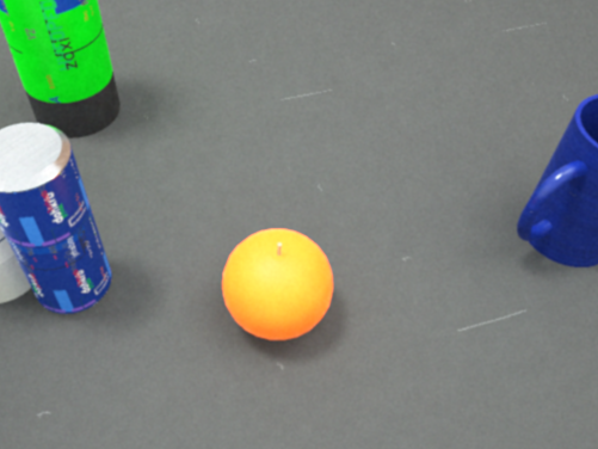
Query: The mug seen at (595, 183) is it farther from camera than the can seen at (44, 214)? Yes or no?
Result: yes
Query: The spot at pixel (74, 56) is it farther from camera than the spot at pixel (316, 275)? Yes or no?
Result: yes
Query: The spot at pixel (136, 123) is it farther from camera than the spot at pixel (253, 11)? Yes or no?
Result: no
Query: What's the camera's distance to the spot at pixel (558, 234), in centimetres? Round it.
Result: 45 cm
